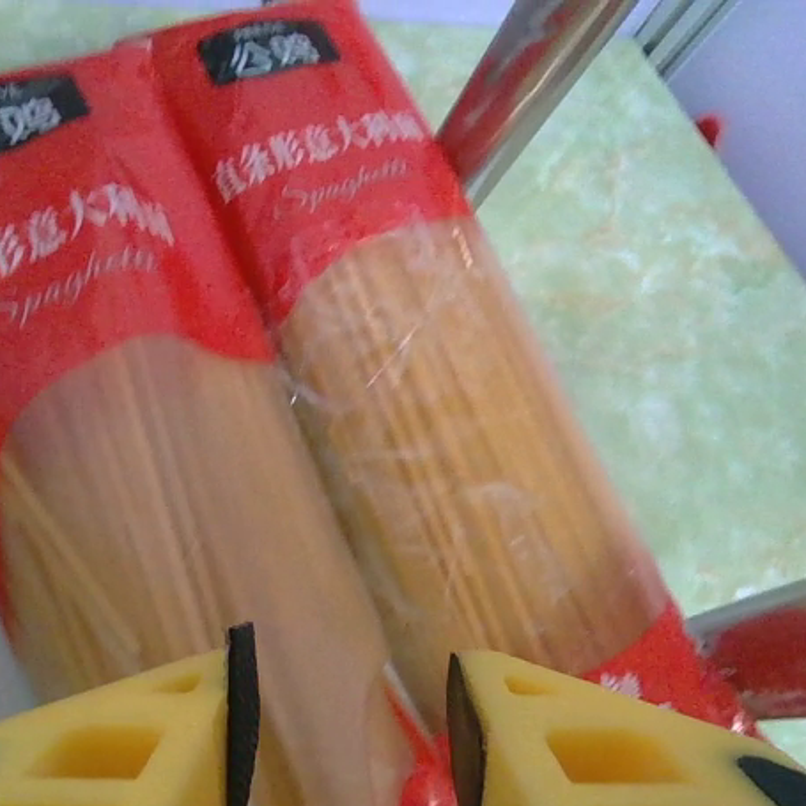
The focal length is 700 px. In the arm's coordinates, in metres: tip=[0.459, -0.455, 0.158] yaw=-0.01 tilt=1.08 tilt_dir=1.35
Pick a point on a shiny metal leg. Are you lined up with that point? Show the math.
Shiny metal leg: at (541, 73)
Going straight down, the gripper lands at: (293, 676)
Offset right in the picture ≈ 0.047 m
Offset up in the picture ≈ 0.146 m
Picture right, in the arm's axes = (cos(yaw), sin(yaw)) = (cos(-0.01), sin(-0.01)) = (1.000, -0.010)
Picture up, in the arm's axes = (-sin(yaw), cos(yaw)) = (0.010, 1.000)
Move = offset right · picture right + offset up · picture up = 0.047 · (1.000, -0.010) + 0.146 · (0.010, 1.000) = (0.048, 0.146) m
Goal = tip + move = (0.459, -0.455) + (0.048, 0.146) = (0.507, -0.309) m
Length of the move = √(0.048² + 0.146²) = 0.154 m
Lined up (within 0.02 m)? 0.154 ≥ 0.02, so no
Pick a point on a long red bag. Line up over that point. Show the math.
Long red bag: at (100, 445)
Going straight down, the gripper lands at: (293, 676)
Offset right in the picture ≈ -0.038 m
Offset up in the picture ≈ 0.039 m
Picture right, in the arm's axes = (cos(yaw), sin(yaw)) = (cos(-0.01), sin(-0.01)) = (1.000, -0.010)
Picture up, in the arm's axes = (-sin(yaw), cos(yaw)) = (0.010, 1.000)
Move = offset right · picture right + offset up · picture up = -0.038 · (1.000, -0.010) + 0.039 · (0.010, 1.000) = (-0.038, 0.039) m
Goal = tip + move = (0.459, -0.455) + (-0.038, 0.039) = (0.421, -0.416) m
Length of the move = √((-0.038)² + 0.039²) = 0.054 m
Lined up before moving (within 0.02 m)? 0.054 ≥ 0.02, so no
